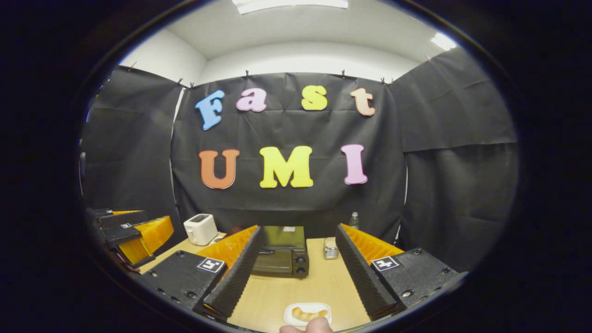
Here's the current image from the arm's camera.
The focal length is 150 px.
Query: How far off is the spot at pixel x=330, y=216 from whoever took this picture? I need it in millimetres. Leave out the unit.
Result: 962
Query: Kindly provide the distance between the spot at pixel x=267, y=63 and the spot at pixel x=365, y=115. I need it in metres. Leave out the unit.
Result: 1.028
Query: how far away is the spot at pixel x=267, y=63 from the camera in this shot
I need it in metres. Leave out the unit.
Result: 1.004
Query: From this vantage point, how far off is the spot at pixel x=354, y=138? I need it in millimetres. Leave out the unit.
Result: 1017
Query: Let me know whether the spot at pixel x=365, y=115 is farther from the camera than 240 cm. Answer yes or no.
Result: no
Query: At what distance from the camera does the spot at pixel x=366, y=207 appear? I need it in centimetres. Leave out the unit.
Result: 96.6
